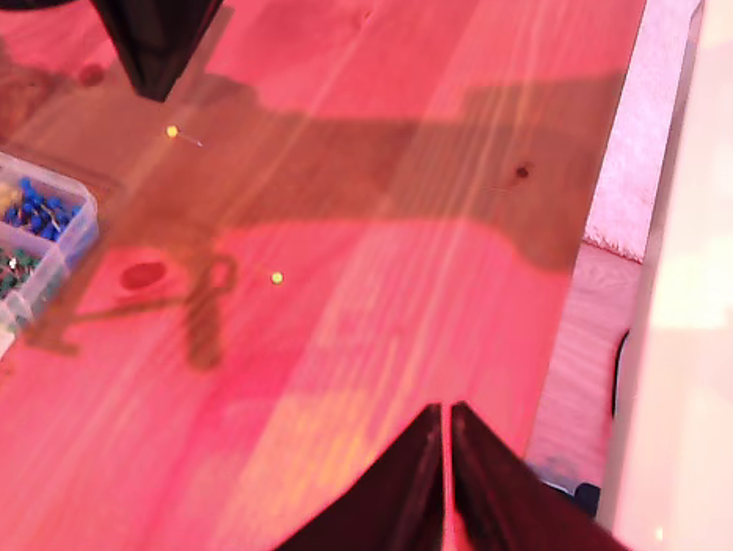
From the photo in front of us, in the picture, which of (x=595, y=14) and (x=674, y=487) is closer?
(x=674, y=487)

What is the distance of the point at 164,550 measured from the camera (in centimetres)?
21.6

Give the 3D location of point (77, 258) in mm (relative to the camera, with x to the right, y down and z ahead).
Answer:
(-101, -6, 260)

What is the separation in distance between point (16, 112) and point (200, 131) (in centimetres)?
6.9

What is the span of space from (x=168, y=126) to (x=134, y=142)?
16 millimetres

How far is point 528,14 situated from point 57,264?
0.265 meters

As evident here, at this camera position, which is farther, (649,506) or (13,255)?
(13,255)

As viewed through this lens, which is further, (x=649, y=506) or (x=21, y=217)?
(x=21, y=217)

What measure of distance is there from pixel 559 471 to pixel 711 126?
85.9cm

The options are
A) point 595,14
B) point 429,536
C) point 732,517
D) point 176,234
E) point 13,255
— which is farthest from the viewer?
point 595,14

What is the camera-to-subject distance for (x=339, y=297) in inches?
10.59

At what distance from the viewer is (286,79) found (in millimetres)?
324

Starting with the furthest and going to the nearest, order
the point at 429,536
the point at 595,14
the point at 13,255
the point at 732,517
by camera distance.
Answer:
the point at 595,14
the point at 13,255
the point at 732,517
the point at 429,536

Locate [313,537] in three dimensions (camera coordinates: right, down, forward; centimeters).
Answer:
(-0.6, 3.2, 8.7)

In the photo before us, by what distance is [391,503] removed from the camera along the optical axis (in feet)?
0.307

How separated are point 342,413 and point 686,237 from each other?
0.542 ft

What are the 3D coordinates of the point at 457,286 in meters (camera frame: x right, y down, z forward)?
(0.036, 0.004, 0.279)

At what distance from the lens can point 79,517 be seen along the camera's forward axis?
21.8 cm

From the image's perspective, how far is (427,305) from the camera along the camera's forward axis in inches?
10.72

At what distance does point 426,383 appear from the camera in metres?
0.255

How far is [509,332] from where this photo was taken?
27.1cm

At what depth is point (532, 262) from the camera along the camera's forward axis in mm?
290

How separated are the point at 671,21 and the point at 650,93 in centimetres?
30.8
